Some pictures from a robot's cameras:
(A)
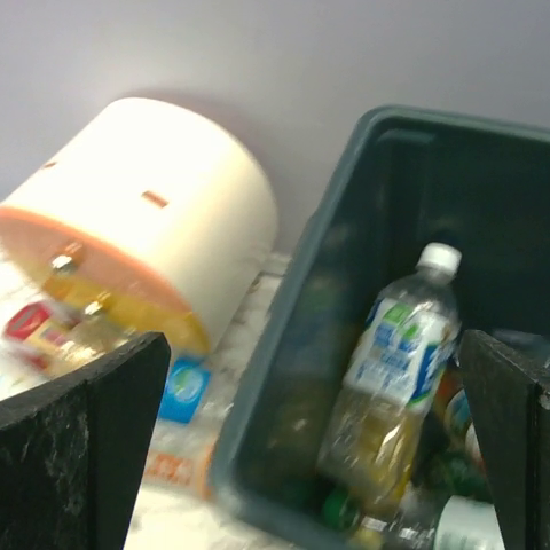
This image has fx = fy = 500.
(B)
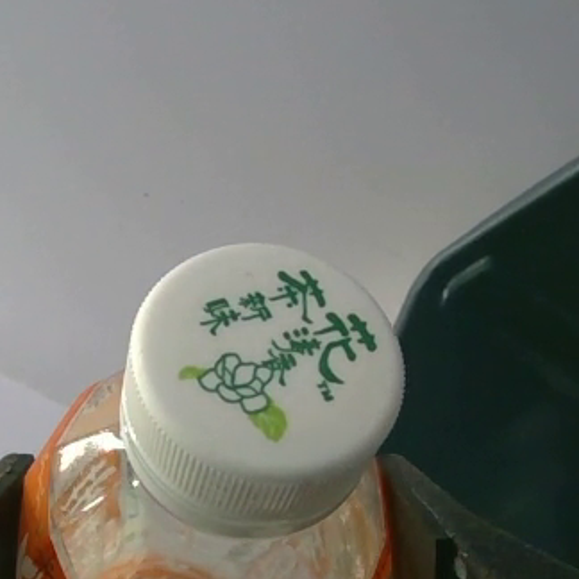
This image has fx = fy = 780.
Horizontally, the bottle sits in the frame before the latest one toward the right.
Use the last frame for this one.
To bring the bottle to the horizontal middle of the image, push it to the right.
